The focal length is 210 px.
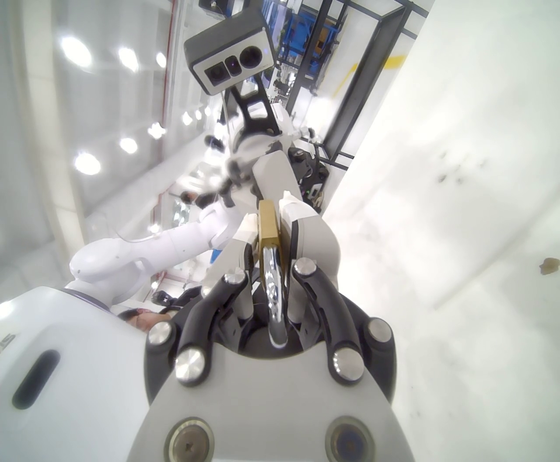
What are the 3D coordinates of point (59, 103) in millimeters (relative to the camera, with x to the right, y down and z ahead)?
(-2502, -1373, 2244)

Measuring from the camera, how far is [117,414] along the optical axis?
241 millimetres

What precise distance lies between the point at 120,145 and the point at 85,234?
157.8 centimetres

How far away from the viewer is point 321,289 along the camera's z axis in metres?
0.08

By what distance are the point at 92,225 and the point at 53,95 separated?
202.0 centimetres

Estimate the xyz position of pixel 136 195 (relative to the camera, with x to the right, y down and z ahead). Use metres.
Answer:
(-2.769, -0.527, 4.137)

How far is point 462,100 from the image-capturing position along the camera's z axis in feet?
0.80

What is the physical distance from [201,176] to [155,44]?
2732 millimetres

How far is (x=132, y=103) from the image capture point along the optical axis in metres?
3.47

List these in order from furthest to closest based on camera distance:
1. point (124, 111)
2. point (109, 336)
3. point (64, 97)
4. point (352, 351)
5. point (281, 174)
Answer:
point (124, 111)
point (64, 97)
point (109, 336)
point (281, 174)
point (352, 351)

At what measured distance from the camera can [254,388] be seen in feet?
0.17

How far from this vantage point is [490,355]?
0.501 ft

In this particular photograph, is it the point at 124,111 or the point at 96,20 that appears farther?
the point at 124,111

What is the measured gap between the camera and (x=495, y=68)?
0.676 feet

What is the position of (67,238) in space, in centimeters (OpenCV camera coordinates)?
(-311.4, 25.3, 300.2)

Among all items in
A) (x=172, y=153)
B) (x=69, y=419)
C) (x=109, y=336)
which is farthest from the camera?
(x=172, y=153)

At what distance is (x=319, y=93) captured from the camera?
412.6cm

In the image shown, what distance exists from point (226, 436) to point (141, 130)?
4.92 metres

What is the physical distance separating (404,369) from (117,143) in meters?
4.51

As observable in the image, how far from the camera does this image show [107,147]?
3269 mm

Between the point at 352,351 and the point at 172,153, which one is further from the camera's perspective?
the point at 172,153

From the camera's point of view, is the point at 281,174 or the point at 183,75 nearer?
the point at 281,174

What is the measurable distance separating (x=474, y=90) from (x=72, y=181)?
3.86m
